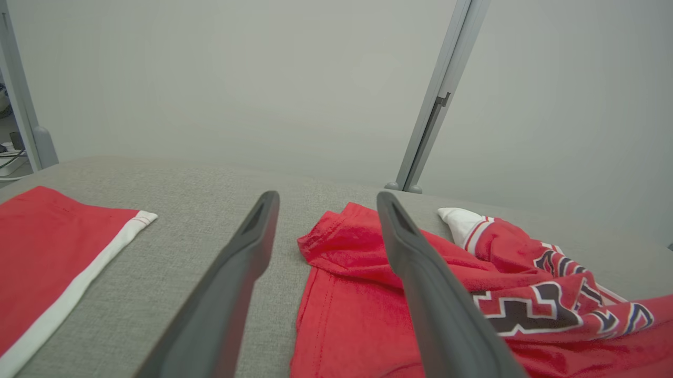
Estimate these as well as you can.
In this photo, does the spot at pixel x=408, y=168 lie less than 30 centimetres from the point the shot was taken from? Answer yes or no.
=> no
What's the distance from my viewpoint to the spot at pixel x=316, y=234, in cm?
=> 22.4 centimetres
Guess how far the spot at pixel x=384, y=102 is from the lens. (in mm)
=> 619 millimetres
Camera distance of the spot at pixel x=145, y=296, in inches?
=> 7.2 inches
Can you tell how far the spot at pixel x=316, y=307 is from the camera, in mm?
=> 195 millimetres
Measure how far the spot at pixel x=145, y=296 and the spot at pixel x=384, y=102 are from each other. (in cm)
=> 57.7 centimetres
